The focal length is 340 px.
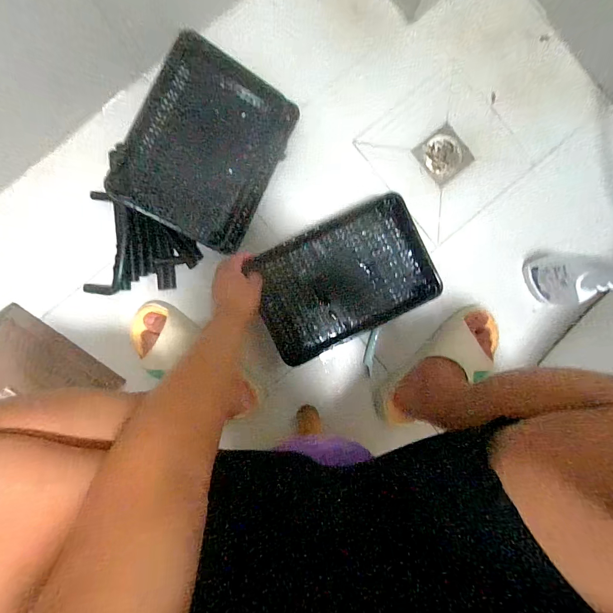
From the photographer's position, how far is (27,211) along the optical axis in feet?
2.277

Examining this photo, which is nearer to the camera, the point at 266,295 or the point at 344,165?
the point at 266,295

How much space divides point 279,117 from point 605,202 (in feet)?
2.007

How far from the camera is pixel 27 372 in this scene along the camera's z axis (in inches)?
26.50

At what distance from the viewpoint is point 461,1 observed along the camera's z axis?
0.675m

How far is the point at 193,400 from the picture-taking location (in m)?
0.378

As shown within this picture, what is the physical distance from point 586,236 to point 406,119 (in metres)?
0.411

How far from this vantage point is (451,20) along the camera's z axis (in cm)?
68.0

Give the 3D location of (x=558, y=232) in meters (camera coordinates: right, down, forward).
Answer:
(0.488, -0.143, 0.661)

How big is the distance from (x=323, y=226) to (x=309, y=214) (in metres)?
0.129

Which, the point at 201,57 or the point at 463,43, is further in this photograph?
the point at 463,43

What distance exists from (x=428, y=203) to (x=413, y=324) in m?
0.262

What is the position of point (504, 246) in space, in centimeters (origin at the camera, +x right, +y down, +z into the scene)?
(44.5, -13.5, 76.7)

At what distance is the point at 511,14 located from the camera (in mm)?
682

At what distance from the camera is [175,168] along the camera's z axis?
2.053 feet

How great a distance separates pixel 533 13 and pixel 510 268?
511 millimetres

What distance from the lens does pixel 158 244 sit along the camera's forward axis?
2.182 ft

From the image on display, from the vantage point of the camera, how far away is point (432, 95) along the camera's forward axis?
2.358ft

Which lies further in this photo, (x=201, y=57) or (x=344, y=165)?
(x=344, y=165)

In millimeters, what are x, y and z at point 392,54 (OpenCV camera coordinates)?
(177, -520, 702)

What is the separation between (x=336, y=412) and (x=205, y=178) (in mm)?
536
